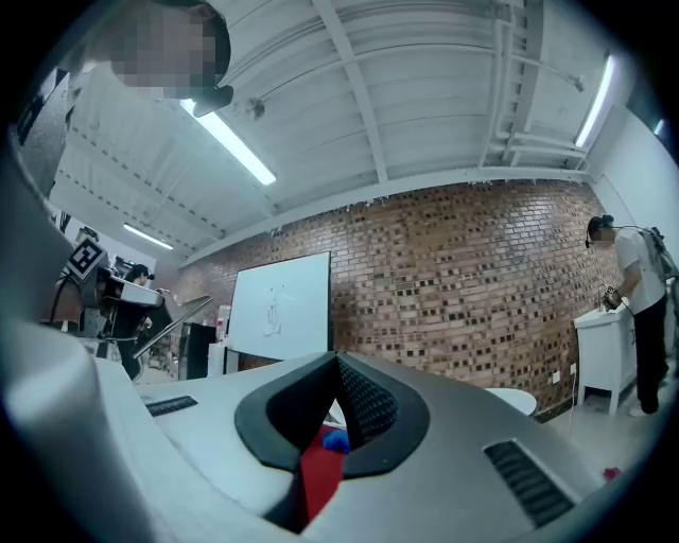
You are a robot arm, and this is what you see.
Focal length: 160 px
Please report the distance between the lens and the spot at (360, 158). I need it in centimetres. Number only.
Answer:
183.7
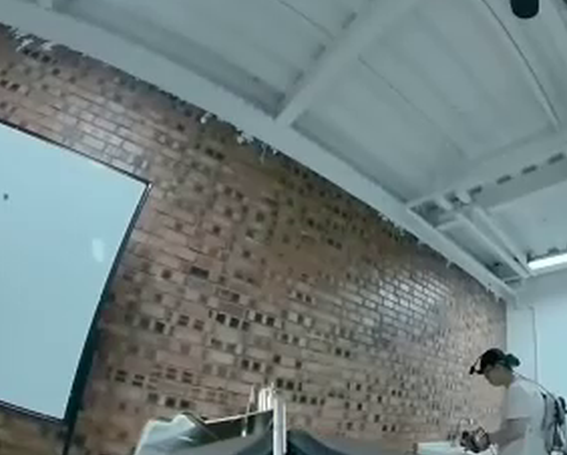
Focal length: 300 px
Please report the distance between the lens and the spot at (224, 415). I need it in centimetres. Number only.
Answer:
133.4
